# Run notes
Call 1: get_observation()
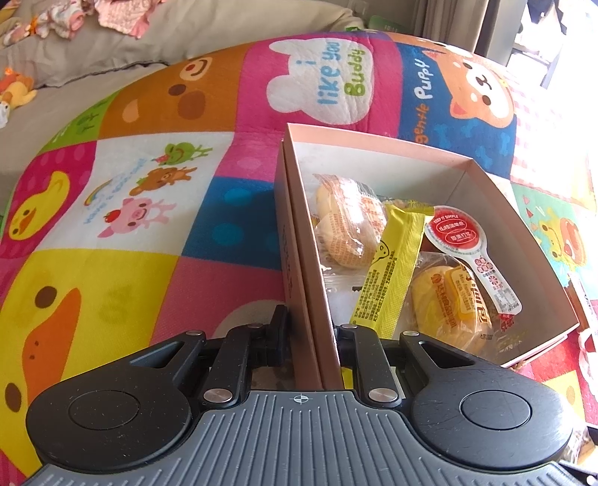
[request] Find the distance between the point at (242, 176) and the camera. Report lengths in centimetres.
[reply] 25.0 centimeters
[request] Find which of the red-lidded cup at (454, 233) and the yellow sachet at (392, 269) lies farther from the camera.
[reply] the red-lidded cup
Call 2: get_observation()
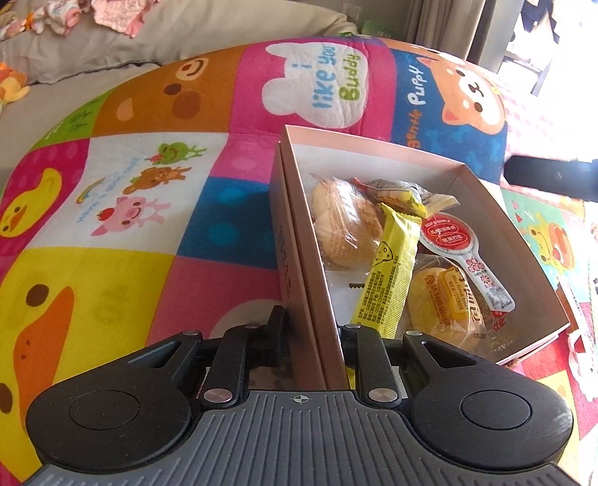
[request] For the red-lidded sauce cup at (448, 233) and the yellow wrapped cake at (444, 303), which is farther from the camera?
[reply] the red-lidded sauce cup
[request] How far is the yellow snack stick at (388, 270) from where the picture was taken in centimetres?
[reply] 15.4 centimeters
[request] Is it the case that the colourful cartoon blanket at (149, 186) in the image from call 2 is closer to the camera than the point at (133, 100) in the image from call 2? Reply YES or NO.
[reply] YES
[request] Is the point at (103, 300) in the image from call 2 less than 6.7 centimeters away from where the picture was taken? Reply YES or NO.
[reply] NO
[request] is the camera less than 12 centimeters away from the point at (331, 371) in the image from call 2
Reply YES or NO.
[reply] YES
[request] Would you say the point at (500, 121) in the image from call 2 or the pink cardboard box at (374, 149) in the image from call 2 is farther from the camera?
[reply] the point at (500, 121) in the image from call 2
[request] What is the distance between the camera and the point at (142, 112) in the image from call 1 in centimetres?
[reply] 28.1 centimeters
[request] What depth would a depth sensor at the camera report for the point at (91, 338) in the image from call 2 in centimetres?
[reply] 12.5 centimeters
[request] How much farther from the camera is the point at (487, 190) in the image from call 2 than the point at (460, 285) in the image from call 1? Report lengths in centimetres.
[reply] 6.1 centimeters
